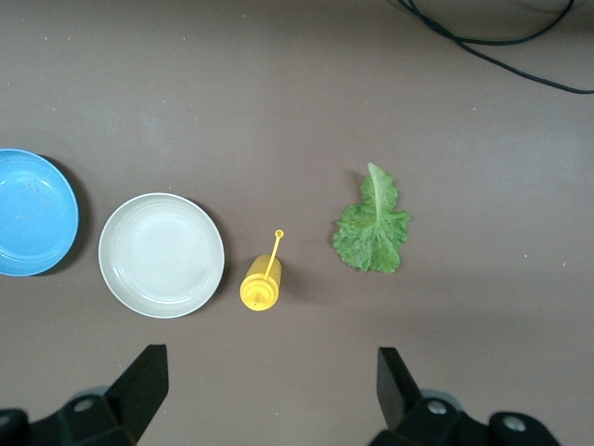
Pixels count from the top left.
1. With the photo rotated by two full turns, is the yellow squeeze bottle at <258, 292> to the right or left of the lettuce leaf?
(1) left
(2) right
(1)
2. Mirror the photo across its vertical centre line. From the lettuce leaf, which way is the yellow squeeze bottle at <258, 292> now, right or left?
(1) left
(2) right
(2)
